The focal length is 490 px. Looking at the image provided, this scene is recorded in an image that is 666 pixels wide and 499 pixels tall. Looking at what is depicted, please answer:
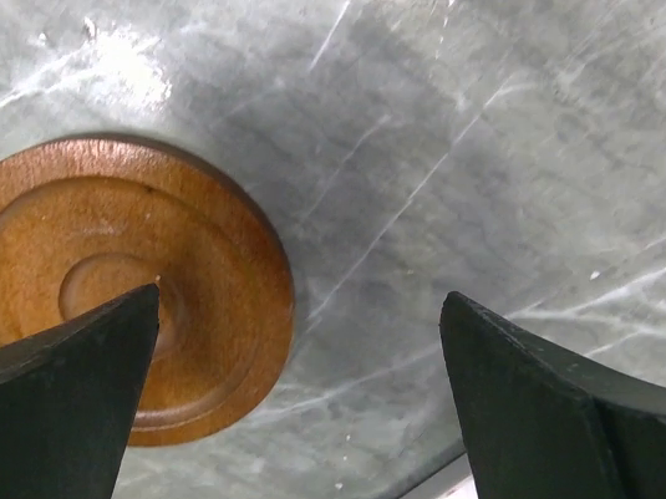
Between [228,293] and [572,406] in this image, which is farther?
[228,293]

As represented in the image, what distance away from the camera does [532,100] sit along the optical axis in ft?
0.456

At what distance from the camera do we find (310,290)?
16.1cm

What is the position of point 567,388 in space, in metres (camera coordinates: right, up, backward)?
(0.037, -0.022, -0.078)

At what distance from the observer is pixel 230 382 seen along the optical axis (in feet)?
0.538

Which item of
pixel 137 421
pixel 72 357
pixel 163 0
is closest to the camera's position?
pixel 72 357

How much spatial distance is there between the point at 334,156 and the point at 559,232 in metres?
0.076

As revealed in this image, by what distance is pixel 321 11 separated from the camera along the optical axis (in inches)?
5.01

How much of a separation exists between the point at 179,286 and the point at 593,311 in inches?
5.42

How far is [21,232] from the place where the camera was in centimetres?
14.0

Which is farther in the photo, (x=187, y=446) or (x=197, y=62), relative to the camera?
(x=187, y=446)

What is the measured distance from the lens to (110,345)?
11.4 cm

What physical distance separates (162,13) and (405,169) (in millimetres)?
80

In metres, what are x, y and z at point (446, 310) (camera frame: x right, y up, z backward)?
(0.033, -0.018, -0.146)

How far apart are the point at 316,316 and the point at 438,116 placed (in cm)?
7.5

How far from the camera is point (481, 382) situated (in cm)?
11.4

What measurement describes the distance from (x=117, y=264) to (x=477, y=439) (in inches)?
4.43

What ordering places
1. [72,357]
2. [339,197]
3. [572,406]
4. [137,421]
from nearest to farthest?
1. [572,406]
2. [72,357]
3. [339,197]
4. [137,421]

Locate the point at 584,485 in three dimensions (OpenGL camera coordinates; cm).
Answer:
(3.6, -3.4, -7.1)

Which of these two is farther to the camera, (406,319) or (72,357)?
(406,319)

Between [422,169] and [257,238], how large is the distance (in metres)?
0.053

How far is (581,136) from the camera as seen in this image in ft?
0.471

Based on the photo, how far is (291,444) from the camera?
188mm
